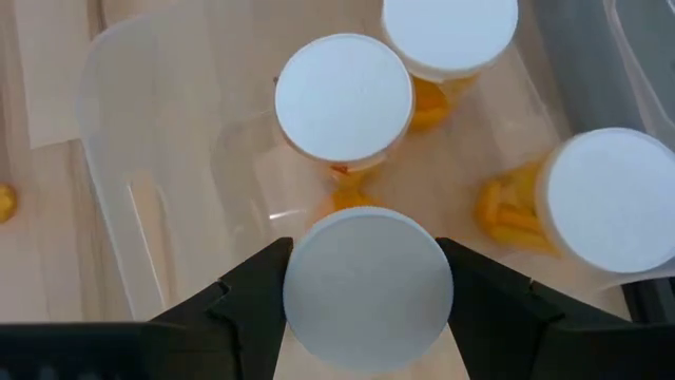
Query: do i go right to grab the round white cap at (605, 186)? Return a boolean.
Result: true
